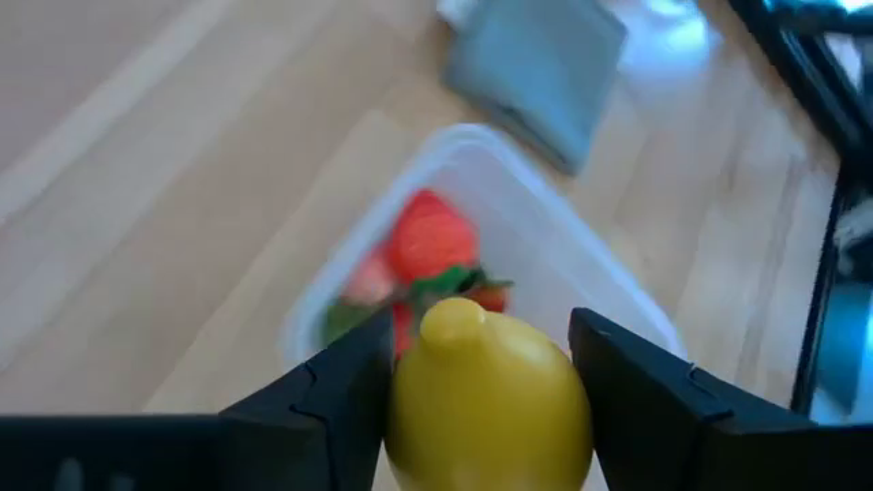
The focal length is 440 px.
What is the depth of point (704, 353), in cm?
36.7
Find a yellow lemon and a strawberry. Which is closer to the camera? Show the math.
Yellow lemon: at (489, 420), depth ≈ 7.6 cm
Strawberry: at (431, 244), depth ≈ 21.3 cm
Depths: 7.6 < 21.3
Answer: yellow lemon
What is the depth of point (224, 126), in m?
0.210
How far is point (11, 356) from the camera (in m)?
0.167
